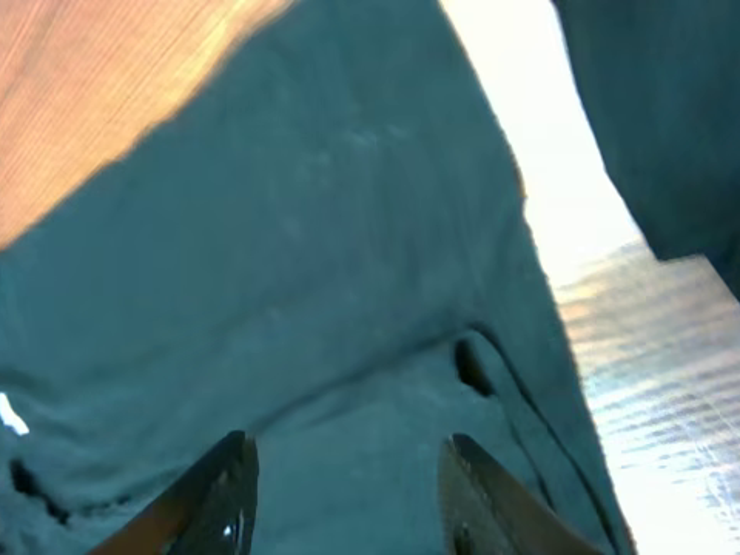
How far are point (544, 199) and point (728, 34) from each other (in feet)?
0.211

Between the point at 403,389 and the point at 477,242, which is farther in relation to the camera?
the point at 403,389

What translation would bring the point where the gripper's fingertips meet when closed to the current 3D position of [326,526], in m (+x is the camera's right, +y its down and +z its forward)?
(-0.018, 0.093, 0.161)

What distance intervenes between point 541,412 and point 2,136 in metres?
0.371

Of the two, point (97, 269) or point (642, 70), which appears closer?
point (642, 70)

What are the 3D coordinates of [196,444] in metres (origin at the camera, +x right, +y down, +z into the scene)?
(-0.103, 0.099, 0.291)

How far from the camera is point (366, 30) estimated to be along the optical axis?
0.628 ft

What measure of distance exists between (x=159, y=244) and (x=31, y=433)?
242 mm

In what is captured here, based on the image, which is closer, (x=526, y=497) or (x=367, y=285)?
(x=526, y=497)

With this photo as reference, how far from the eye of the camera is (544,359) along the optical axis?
186 millimetres

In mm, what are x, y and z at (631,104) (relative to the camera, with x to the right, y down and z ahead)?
(77, -51, 149)

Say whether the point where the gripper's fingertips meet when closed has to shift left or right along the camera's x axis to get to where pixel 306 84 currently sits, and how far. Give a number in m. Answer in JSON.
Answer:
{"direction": "left", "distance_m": 0.022}

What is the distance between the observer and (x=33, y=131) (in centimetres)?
30.7

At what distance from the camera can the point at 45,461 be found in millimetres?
387

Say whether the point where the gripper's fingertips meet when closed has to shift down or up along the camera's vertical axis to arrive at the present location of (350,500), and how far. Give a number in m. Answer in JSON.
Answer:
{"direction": "down", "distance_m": 0.075}

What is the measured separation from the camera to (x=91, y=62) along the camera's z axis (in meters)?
0.268

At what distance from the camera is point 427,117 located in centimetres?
18.7

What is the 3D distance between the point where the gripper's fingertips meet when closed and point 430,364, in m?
0.117

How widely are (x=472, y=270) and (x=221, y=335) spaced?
141 mm

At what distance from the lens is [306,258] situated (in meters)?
0.227

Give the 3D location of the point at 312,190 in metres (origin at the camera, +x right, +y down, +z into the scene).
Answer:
(-0.025, -0.038, 0.218)

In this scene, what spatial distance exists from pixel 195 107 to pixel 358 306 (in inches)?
4.98

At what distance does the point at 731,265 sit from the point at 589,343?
0.156 feet

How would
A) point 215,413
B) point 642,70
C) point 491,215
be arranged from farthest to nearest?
point 215,413
point 491,215
point 642,70

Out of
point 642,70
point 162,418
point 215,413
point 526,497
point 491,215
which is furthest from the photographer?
point 162,418

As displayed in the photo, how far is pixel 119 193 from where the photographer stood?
0.278m

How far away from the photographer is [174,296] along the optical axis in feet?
0.898
